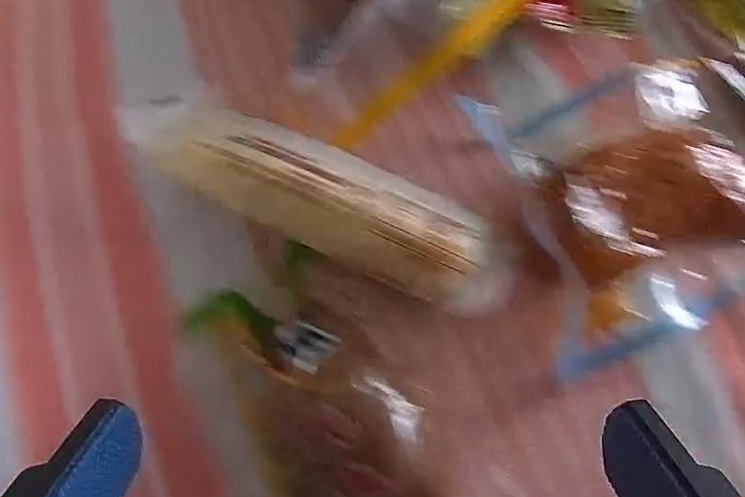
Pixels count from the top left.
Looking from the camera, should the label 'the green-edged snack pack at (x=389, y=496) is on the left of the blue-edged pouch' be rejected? no
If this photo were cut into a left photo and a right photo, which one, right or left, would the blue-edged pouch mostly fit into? right
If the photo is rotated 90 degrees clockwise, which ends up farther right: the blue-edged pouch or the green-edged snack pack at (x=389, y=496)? the blue-edged pouch
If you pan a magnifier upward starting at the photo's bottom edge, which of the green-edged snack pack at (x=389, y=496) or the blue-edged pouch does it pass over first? the green-edged snack pack
